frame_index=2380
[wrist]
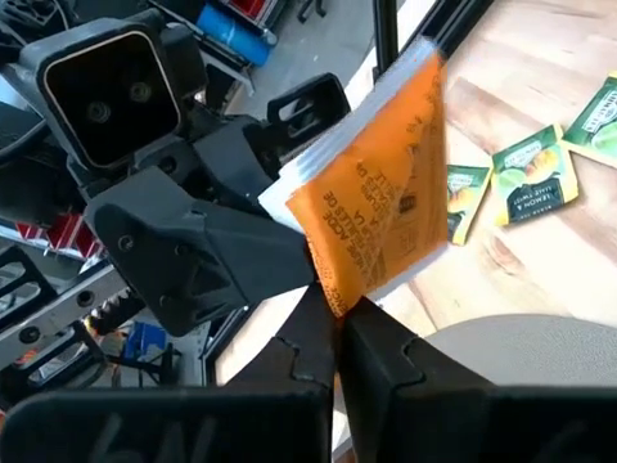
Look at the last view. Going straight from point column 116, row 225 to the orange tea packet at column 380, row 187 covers nine centimetres.
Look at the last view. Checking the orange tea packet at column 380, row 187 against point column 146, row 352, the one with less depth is the orange tea packet at column 380, row 187.
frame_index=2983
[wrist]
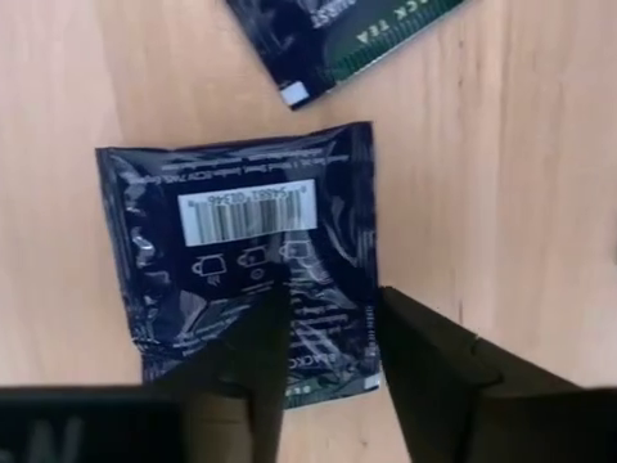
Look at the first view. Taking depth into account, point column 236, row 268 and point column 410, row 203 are five centimetres apart.
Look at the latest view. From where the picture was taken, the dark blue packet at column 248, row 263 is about ten centimetres away.
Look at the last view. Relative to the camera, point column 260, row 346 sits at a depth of seven centimetres.
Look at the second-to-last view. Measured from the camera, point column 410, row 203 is ten centimetres away.
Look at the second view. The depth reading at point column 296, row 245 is ten centimetres.
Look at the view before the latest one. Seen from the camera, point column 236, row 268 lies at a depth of twelve centimetres.
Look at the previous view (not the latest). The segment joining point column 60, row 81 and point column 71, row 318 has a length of eight centimetres.
